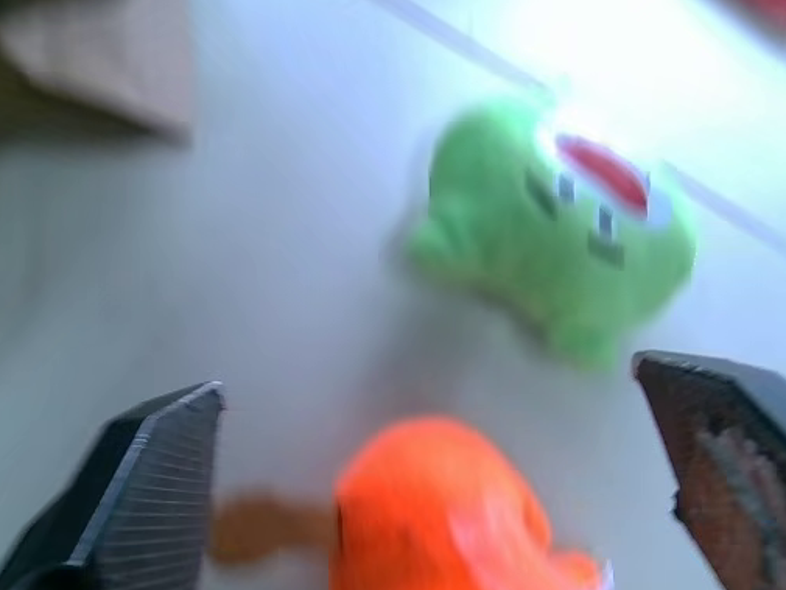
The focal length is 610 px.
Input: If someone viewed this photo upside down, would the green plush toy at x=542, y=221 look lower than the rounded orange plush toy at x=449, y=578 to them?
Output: yes
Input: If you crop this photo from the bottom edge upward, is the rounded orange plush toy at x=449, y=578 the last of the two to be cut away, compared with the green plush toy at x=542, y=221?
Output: no
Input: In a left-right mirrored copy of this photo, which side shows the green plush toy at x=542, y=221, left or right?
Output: left
